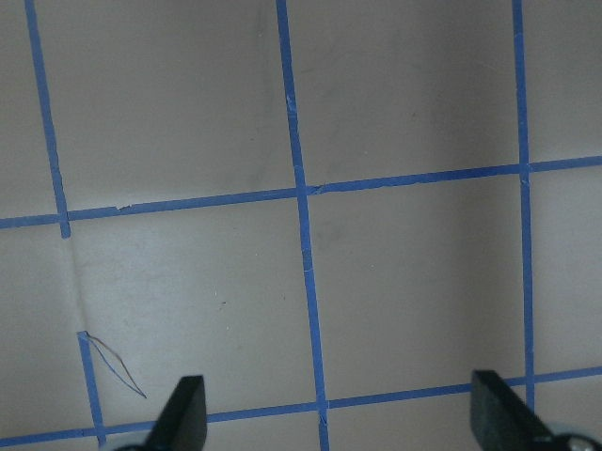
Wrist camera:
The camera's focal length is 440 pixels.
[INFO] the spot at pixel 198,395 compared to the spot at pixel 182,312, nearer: The spot at pixel 198,395.
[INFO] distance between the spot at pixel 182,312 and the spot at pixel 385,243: 23cm.
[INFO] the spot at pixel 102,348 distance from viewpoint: 47cm.
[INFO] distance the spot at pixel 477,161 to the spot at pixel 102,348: 45cm.
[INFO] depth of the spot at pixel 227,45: 43cm.
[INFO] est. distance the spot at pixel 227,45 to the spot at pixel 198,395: 38cm.
